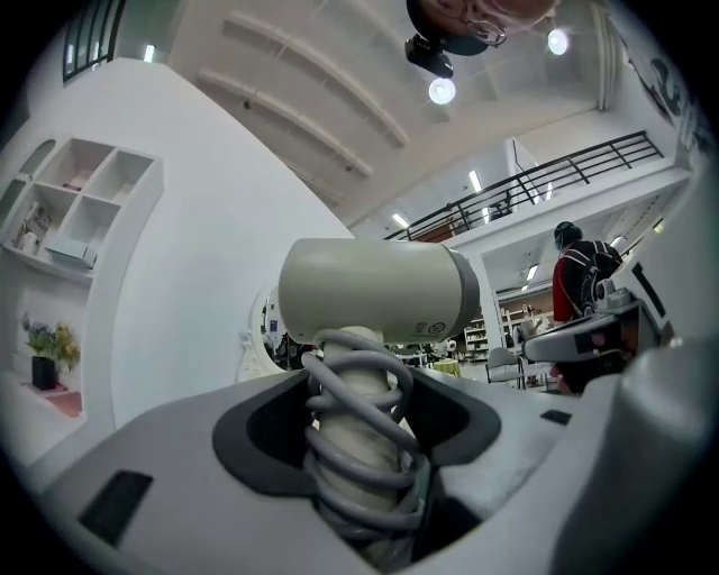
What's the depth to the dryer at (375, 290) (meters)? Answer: Looks like 0.10 m.
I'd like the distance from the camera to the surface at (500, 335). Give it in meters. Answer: Around 2.16 m.
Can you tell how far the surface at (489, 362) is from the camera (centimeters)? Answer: Approximately 194 cm.
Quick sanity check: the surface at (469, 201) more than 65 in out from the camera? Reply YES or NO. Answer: YES
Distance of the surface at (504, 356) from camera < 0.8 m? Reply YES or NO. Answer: NO
